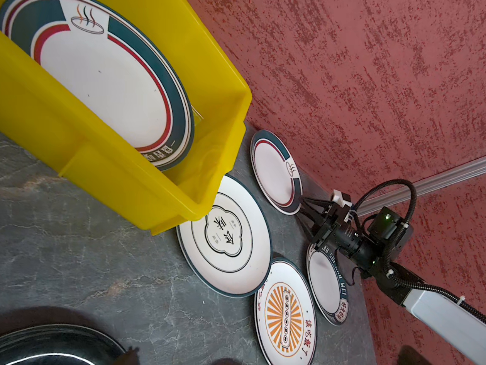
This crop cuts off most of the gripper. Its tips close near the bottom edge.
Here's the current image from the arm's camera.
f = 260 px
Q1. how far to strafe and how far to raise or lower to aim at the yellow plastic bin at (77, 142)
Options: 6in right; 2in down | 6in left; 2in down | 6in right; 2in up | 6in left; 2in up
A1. 6in left; 2in up

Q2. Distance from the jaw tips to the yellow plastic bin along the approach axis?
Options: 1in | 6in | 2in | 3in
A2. 6in

